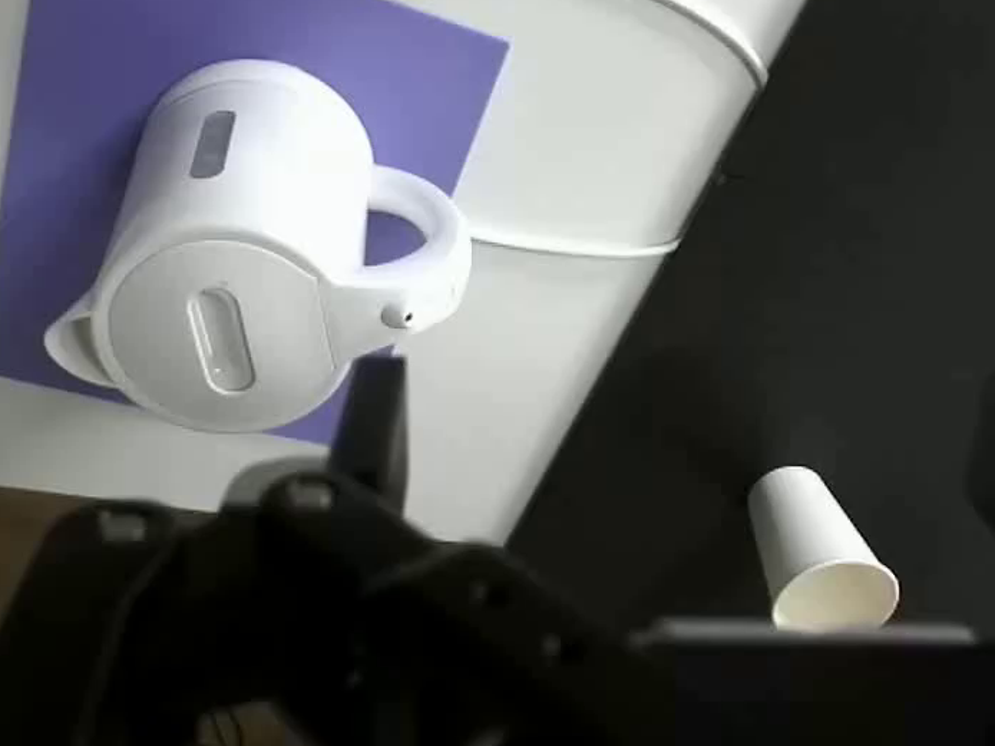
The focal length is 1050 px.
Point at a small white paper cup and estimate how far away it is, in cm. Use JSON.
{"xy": [806, 543], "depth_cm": 71.9}
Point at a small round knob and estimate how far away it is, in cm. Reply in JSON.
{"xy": [394, 314], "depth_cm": 49.3}
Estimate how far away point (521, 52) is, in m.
0.611
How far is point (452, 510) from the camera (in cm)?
80.3
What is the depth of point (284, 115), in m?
0.551
